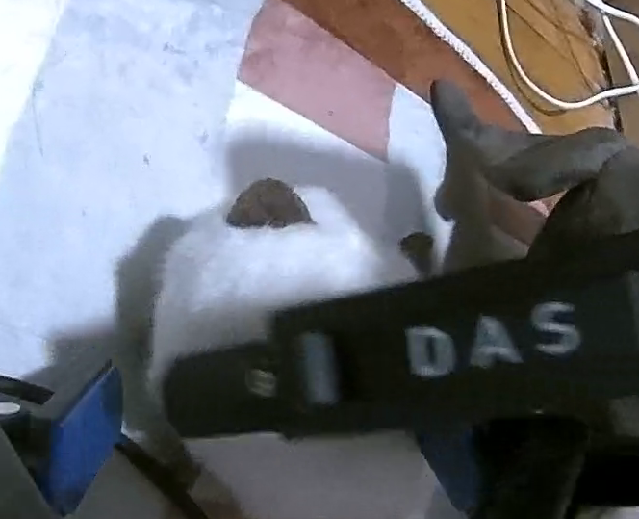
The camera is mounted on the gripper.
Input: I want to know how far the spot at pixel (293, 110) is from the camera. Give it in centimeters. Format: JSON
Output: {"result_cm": 25.1}
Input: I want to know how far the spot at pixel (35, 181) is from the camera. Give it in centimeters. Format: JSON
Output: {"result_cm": 17.8}
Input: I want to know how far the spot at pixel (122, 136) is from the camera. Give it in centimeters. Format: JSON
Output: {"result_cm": 20.1}
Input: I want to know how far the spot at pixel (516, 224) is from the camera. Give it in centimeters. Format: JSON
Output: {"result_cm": 26.8}
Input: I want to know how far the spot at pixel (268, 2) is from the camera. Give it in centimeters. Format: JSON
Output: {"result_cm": 24.6}
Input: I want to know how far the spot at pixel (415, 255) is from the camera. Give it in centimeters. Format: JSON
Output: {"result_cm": 27.0}
